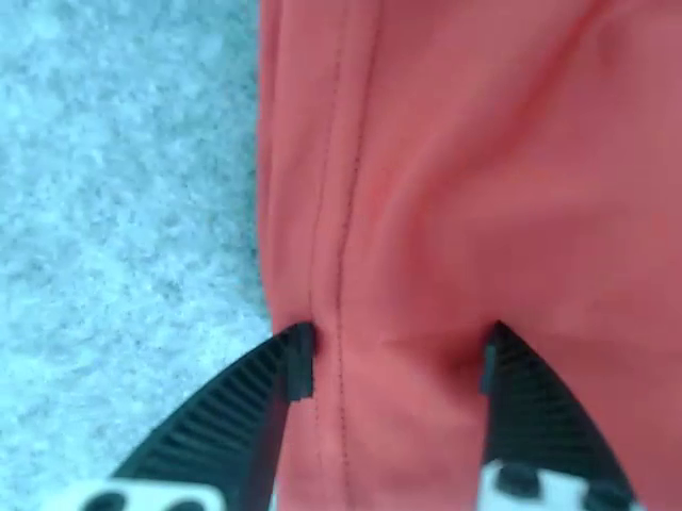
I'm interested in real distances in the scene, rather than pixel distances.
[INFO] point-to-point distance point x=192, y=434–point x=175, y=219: 2.0 inches
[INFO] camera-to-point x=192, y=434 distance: 3.6 inches
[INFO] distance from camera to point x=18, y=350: 5.0 inches
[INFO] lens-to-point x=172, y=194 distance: 4.5 inches
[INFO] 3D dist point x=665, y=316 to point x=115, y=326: 5.4 inches
